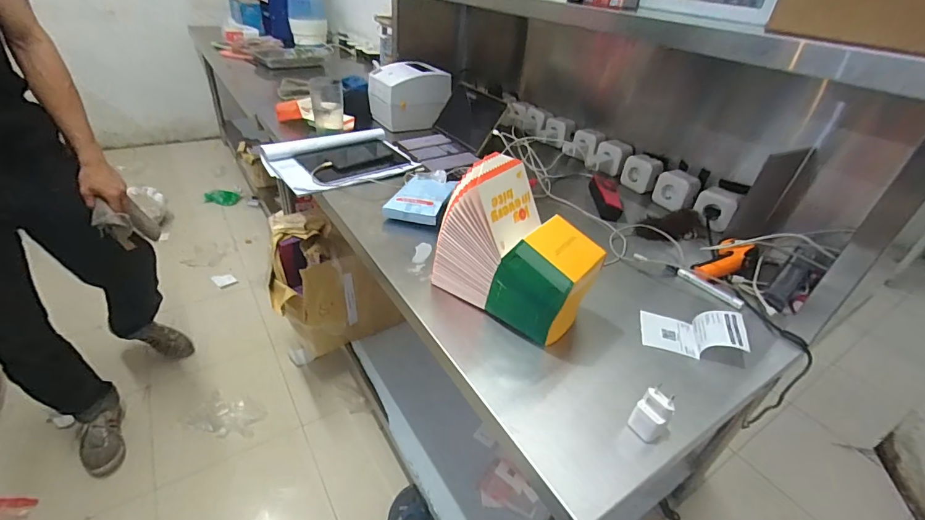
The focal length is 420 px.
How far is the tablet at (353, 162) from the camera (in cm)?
104.5
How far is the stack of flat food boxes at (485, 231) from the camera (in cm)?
64.0
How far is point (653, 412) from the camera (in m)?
0.47
